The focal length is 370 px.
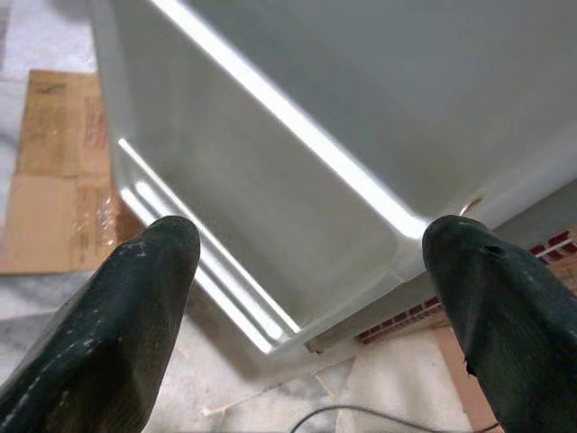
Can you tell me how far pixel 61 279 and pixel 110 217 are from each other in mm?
163

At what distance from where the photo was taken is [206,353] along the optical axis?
0.755 metres

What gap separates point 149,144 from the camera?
0.489 m

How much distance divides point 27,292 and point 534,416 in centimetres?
87.6

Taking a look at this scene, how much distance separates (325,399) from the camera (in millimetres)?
782

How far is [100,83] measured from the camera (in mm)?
398

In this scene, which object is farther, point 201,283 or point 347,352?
point 347,352

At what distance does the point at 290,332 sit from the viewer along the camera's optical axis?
19.09 inches

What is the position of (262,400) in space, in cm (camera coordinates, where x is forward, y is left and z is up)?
(74.3, 6.0, -38.1)

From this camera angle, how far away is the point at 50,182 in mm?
838

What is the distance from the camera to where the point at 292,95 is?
27.7cm

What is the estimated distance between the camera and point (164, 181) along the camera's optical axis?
0.502m

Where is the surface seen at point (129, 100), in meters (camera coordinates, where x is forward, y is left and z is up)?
(0.423, 0.190, 0.133)

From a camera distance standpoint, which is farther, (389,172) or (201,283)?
(201,283)

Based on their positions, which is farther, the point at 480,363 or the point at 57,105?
the point at 57,105

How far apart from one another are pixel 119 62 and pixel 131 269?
38.5 centimetres

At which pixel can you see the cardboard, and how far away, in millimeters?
(54, 153), 878 millimeters

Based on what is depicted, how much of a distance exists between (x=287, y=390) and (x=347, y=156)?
658 millimetres
